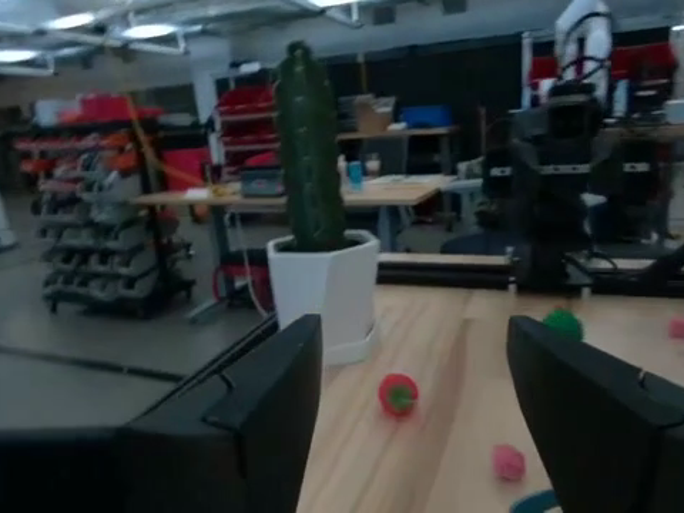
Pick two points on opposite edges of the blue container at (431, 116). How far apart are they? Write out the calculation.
Physical size ≈ 42.3 cm
Opposite edges: (401, 116), (451, 116)
Size in pixels = 451 - 401 = 50 px
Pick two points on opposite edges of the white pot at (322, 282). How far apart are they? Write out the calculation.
Physical size ≈ 11.8 cm
Opposite edges: (275, 304), (372, 295)
Size in pixels = √((372 - 275)² + (304 - 295)²) = 97 px
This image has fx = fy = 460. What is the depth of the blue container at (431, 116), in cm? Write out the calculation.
Distance from the camera = focal length × physical size / size in pixels = 460 × 42.3 / 50 = 389.2 cm
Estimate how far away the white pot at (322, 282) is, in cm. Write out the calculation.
Distance from the camera = focal length × physical size / size in pixels = 460 × 11.8 / 97 = 56.0 cm
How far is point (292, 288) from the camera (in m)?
0.532
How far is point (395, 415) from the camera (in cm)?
45.2
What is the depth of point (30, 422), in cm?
202.1
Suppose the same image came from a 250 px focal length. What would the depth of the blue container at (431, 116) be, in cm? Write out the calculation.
Distance from the camera = focal length × physical size / size in pixels = 250 × 42.3 / 50 = 211.5 cm
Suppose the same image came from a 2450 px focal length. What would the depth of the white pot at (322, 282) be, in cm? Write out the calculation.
Distance from the camera = focal length × physical size / size in pixels = 2450 × 11.8 / 97 = 298.0 cm
